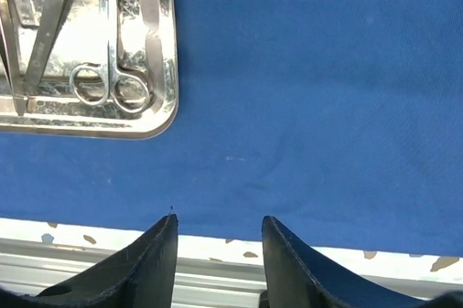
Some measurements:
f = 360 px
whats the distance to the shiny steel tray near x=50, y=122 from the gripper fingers The shiny steel tray near x=50, y=122 is 17.3 centimetres away.
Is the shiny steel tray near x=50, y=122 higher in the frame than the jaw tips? Yes.
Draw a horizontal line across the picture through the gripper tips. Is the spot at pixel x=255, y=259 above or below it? The spot at pixel x=255, y=259 appears below the gripper tips in the picture.
